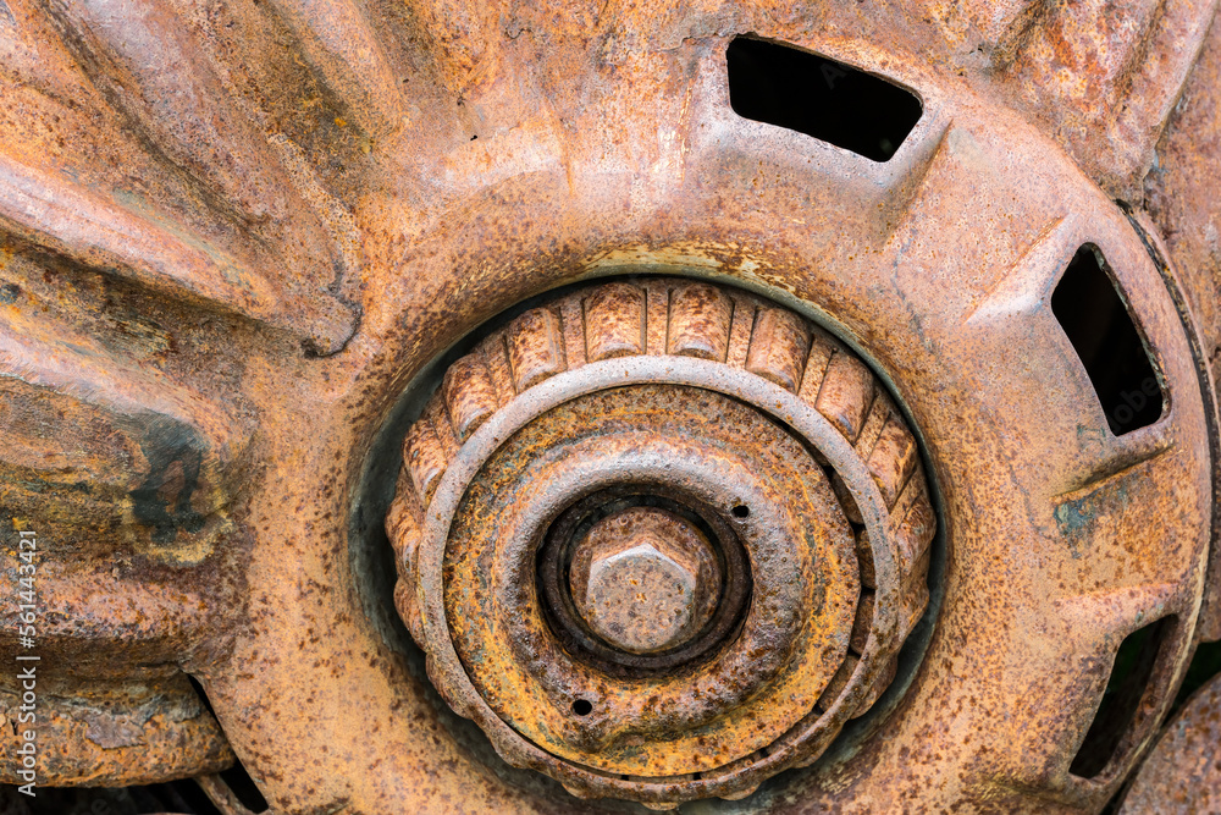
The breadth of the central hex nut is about 4.2 centimeters.
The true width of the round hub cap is 15.2 centimeters.
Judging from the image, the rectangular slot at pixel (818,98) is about 6.0 centimeters long.
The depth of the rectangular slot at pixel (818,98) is 48.2 centimeters.
